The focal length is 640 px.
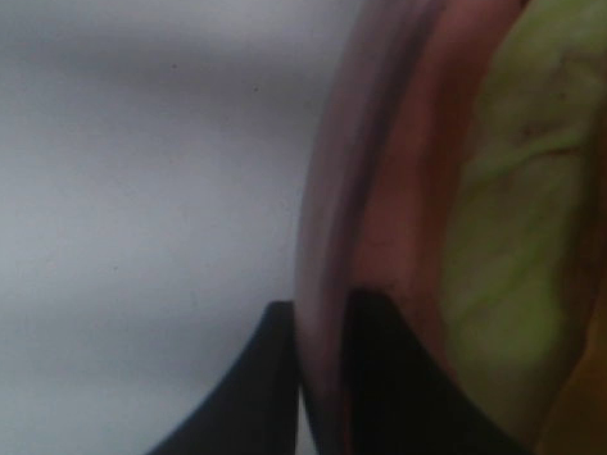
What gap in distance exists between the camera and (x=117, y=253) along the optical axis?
187 mm

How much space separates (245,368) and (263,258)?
11.0cm

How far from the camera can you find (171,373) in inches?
8.25

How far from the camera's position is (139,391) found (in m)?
0.209

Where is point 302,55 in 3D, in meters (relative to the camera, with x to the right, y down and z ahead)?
(0.000, -0.048, 0.178)

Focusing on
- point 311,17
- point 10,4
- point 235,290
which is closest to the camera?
point 10,4

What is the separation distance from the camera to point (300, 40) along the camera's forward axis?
0.576 ft

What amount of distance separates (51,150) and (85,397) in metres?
0.080

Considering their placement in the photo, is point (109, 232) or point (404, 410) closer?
point (404, 410)

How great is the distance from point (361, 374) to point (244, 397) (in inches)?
0.89

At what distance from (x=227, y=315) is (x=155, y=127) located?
66 mm

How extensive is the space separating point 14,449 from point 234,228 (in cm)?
9.5

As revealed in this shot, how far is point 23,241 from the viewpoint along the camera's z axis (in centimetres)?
17.8

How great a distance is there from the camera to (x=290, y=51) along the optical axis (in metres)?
0.176

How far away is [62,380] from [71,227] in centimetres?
5.0

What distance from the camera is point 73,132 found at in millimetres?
170

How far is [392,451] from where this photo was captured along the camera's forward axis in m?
0.079

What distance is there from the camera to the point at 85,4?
15.8 centimetres

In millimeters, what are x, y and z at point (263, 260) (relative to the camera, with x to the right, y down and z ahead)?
(-12, 10, 202)

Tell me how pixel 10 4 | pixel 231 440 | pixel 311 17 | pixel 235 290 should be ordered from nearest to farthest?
pixel 231 440 → pixel 10 4 → pixel 311 17 → pixel 235 290

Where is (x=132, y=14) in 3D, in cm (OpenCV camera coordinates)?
(-4.3, -5.4, 16.2)

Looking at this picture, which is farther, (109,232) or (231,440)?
(109,232)

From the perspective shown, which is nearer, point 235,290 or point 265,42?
point 265,42
